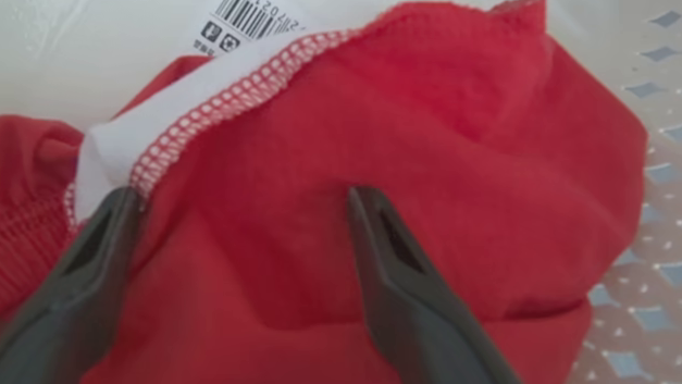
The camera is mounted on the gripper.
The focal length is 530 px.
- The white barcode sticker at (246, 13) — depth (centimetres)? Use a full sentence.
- Looking through the camera, the white barcode sticker at (246, 13) is about 15.7 cm away.
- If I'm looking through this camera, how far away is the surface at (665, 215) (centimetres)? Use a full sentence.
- The surface at (665, 215) has a depth from the camera of 16.0 cm.
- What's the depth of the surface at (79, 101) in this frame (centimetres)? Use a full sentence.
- The range from the camera to the surface at (79, 101) is 14.1 cm.
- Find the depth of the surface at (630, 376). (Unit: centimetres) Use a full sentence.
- The surface at (630, 376) appears at a camera distance of 14.0 cm.
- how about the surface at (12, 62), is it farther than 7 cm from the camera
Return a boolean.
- true
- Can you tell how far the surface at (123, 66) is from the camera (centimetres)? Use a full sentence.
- The camera is separated from the surface at (123, 66) by 14.6 cm.
